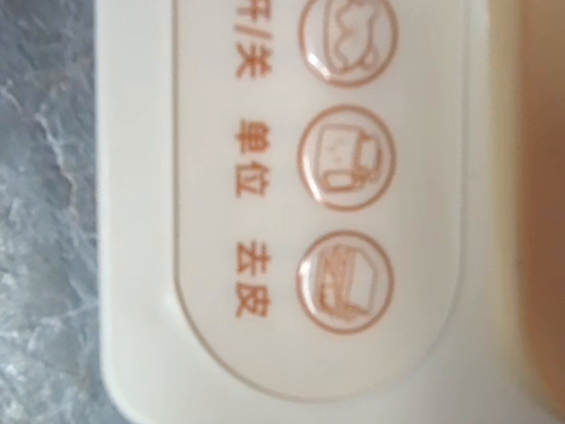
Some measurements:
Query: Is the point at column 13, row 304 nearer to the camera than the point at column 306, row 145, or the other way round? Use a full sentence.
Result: Of the point at column 306, row 145 and the point at column 13, row 304, the shallower in depth is the point at column 306, row 145.
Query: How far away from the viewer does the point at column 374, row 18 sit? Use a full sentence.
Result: The depth of the point at column 374, row 18 is 76 mm.
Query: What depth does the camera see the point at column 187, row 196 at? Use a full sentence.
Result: The distance between the camera and the point at column 187, row 196 comes out to 76 mm.
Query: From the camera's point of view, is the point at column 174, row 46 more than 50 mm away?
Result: yes
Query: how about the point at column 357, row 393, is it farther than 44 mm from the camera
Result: yes
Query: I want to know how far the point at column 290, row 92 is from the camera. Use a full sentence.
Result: The distance between the camera and the point at column 290, row 92 comes out to 76 mm.
